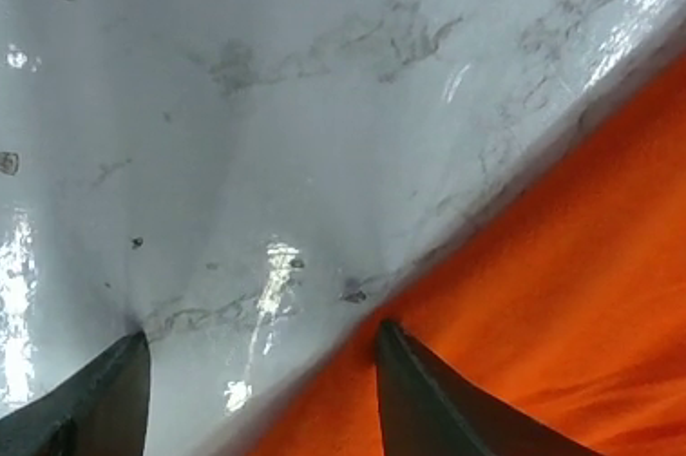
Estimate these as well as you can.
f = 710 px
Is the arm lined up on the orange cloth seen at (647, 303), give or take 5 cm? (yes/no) No.
